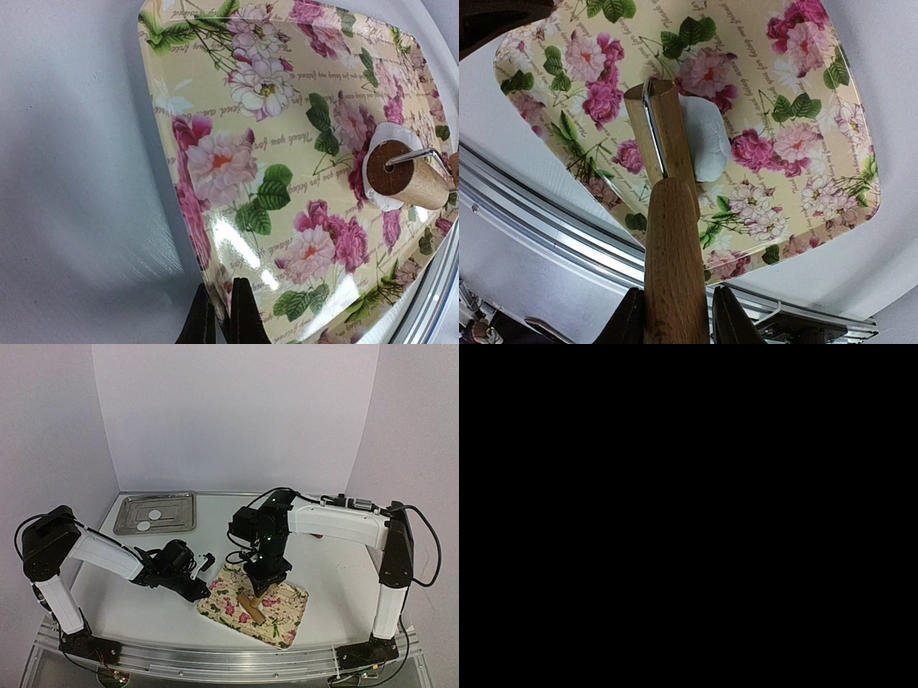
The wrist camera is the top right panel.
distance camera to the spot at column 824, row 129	159 millimetres
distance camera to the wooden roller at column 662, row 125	129 millimetres
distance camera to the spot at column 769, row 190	192 millimetres
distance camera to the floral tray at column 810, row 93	147 millimetres
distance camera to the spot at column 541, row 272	293 millimetres
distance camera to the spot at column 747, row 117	161 millimetres
